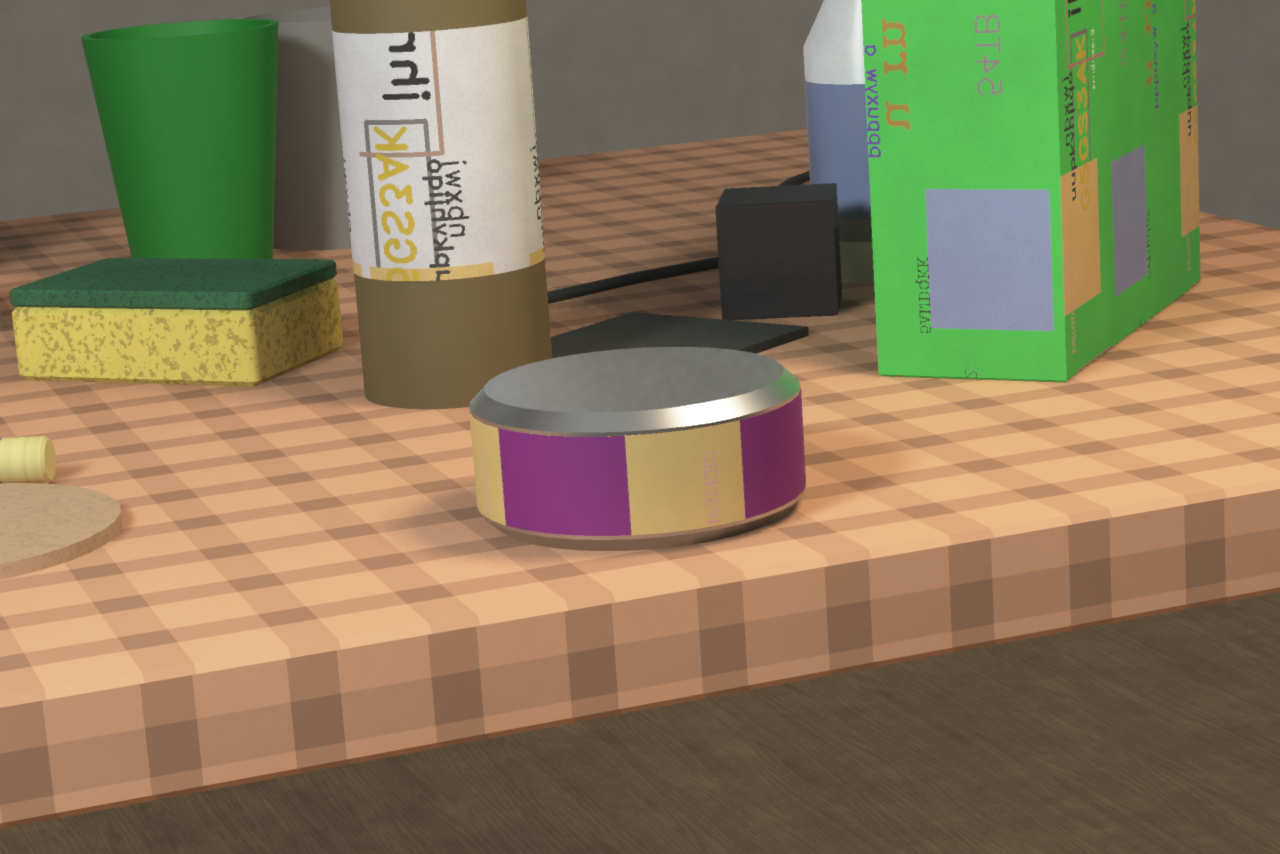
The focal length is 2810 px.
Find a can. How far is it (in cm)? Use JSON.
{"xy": [638, 448], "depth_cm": 68.0}
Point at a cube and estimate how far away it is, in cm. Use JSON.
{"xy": [779, 252], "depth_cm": 96.1}
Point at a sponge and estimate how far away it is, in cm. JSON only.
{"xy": [177, 321], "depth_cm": 91.5}
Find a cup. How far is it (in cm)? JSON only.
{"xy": [190, 134], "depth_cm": 108.4}
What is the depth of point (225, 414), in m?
0.874
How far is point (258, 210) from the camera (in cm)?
111.0
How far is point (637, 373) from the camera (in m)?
0.724
